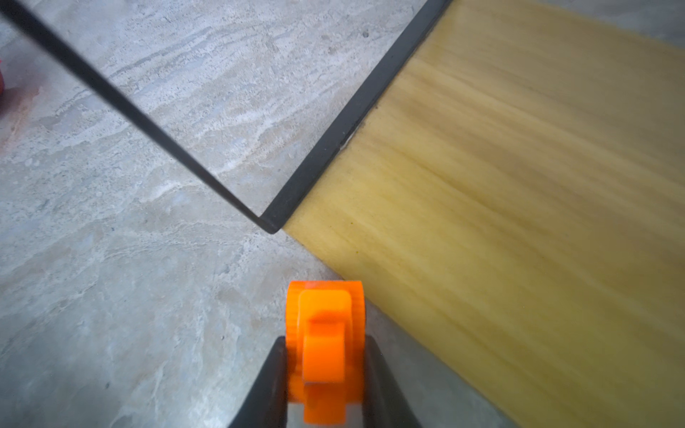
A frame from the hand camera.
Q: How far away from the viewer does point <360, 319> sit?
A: 8.3 cm
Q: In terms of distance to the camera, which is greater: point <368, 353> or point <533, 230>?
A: Point <533, 230>
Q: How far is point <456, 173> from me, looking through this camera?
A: 12.0 cm
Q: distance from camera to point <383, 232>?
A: 11.5 cm
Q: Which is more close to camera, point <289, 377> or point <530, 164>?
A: Point <289, 377>
